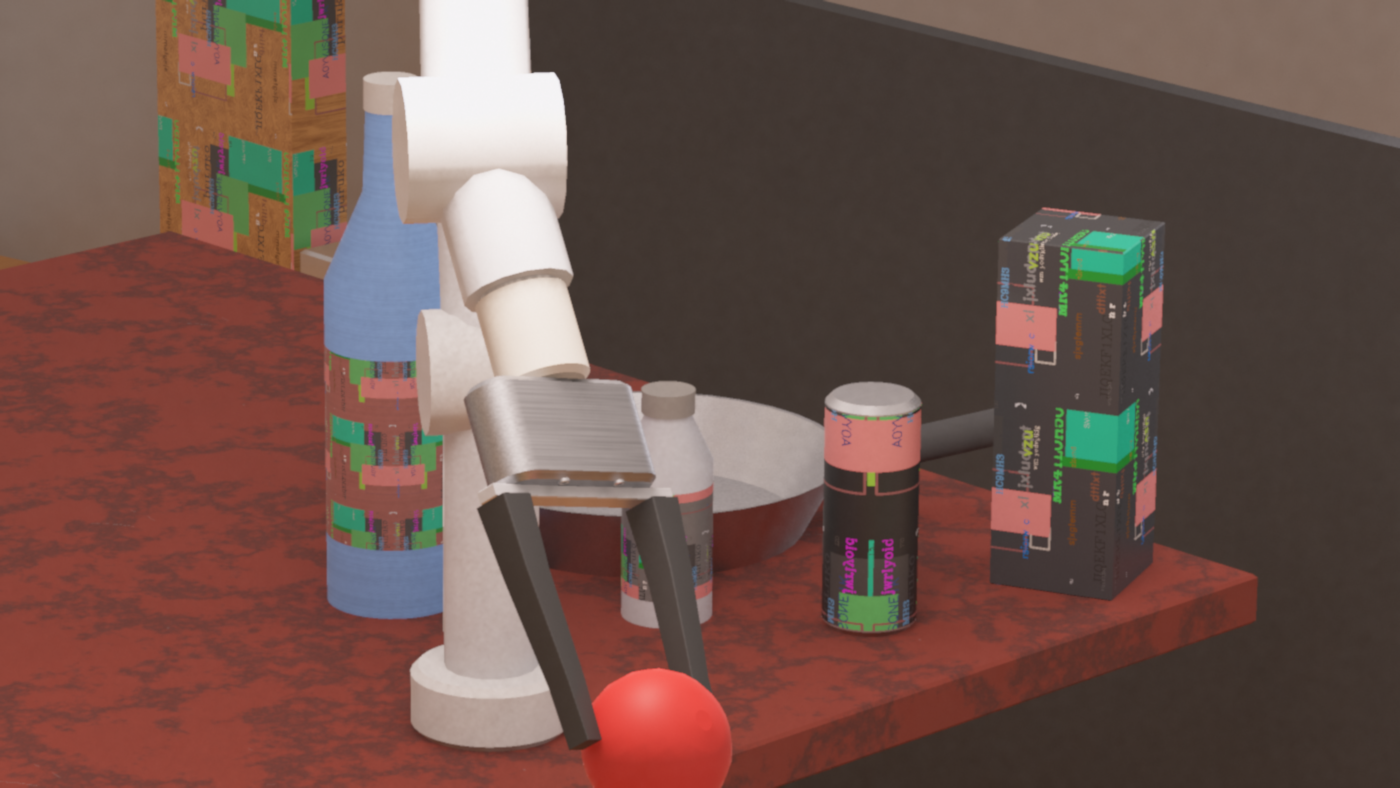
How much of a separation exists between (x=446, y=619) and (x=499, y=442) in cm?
50.4

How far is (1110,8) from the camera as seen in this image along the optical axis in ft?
19.605

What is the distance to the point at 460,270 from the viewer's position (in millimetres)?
2390

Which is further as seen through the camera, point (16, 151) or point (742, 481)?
point (16, 151)

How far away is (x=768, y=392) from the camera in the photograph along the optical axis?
12.552 ft

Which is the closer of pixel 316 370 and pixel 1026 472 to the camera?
pixel 1026 472

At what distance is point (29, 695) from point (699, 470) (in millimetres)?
389

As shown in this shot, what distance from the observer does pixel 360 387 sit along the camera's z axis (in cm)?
298.1

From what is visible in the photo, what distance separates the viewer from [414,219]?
2.406 m

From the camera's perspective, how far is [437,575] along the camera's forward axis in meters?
3.020

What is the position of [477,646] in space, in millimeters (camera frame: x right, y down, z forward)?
(-116, 132, 2819)

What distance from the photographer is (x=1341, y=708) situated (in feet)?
11.449

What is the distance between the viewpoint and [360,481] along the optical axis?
9.834 feet

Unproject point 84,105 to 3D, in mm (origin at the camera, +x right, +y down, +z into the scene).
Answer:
(-792, -371, 6952)

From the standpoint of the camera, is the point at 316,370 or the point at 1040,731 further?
the point at 1040,731

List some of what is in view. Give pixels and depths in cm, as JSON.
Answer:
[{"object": "box", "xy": [1076, 402], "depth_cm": 303.2}, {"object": "can", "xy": [871, 509], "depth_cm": 297.0}]

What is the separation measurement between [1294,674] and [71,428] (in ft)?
2.657

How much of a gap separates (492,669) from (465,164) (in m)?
0.501
